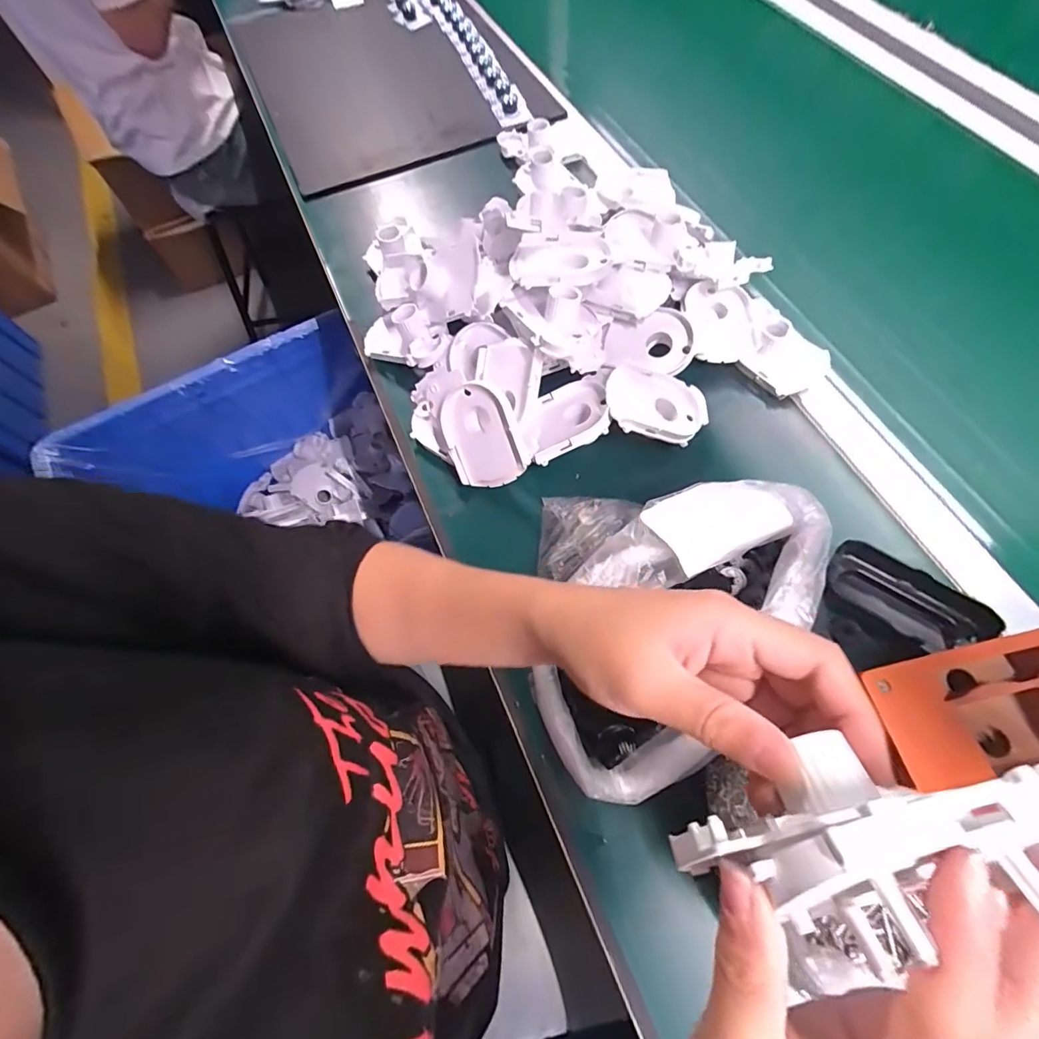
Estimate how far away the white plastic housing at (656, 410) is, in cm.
43.5
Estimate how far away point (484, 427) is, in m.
0.411
